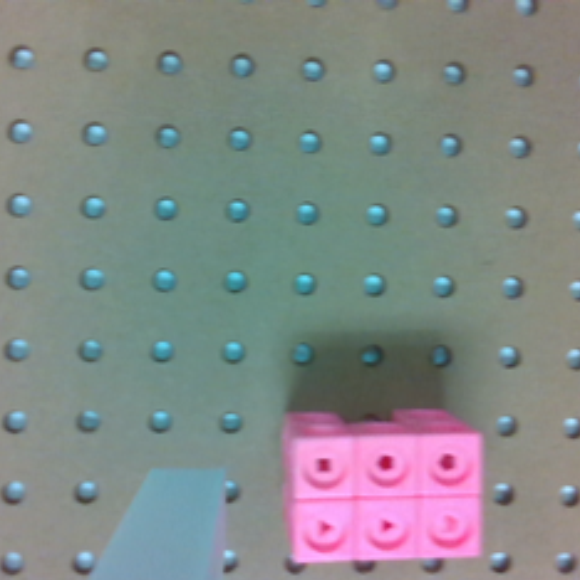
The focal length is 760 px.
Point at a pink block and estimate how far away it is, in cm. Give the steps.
Pixel: (452, 526)
Edge pixels: (420, 526), (482, 526)
Apparent size = 482 - 420 = 62 px
True size ≈ 2.0 cm
Depth = focal length × true size / apparent size = 760 × 2.0 / 62 = 24.5 cm
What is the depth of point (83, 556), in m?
0.27
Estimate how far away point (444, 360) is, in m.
0.28
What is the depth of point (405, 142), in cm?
27.3
